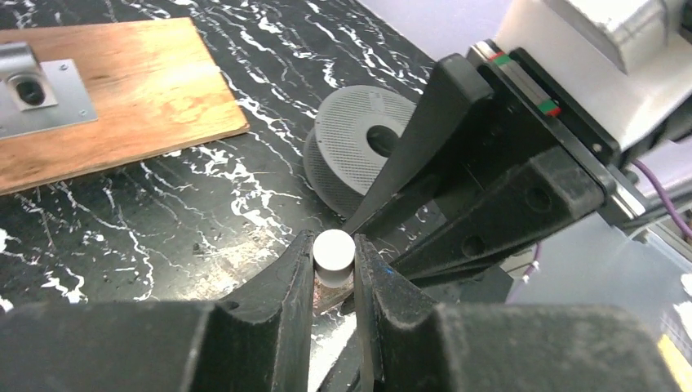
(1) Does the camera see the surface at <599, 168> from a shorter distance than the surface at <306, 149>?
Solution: Yes.
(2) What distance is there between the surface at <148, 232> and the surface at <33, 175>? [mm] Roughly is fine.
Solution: Approximately 128mm.
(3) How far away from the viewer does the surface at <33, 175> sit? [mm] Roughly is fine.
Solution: Approximately 366mm.
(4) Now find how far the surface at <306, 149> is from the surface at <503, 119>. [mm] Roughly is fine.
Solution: Approximately 404mm.
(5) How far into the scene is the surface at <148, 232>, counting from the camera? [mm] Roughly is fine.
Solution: Approximately 391mm.
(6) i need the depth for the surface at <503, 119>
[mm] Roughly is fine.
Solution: Approximately 125mm.
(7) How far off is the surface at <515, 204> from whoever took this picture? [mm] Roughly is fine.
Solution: Approximately 118mm.
